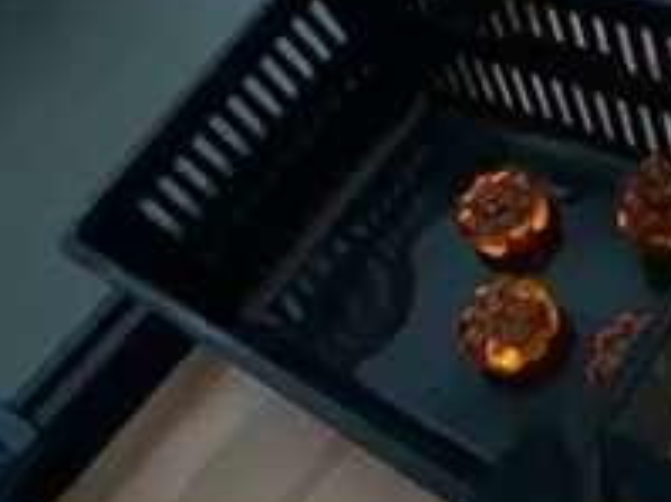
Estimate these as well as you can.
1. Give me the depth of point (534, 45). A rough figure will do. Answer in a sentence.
From the viewpoint of this photo, point (534, 45) is 10in away.
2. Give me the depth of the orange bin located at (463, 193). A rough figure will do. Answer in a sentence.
From the viewpoint of this photo, the orange bin located at (463, 193) is 11in away.
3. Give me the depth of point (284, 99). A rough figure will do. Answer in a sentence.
From the viewpoint of this photo, point (284, 99) is 12in away.
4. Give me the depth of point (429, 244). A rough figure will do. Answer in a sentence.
From the viewpoint of this photo, point (429, 244) is 11in away.
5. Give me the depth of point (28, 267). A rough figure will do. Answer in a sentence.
From the viewpoint of this photo, point (28, 267) is 73in away.
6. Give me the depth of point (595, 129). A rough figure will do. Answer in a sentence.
From the viewpoint of this photo, point (595, 129) is 10in away.
